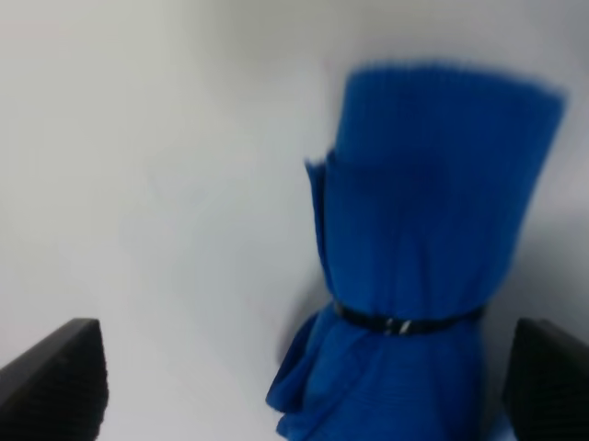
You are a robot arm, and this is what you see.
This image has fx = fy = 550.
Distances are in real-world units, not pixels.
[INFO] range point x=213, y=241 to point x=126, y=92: 67 millimeters.
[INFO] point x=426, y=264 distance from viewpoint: 154 millimeters.
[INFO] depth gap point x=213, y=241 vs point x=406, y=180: 53 millimeters.
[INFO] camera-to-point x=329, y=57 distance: 187 millimeters.
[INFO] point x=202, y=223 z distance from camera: 210 millimeters.
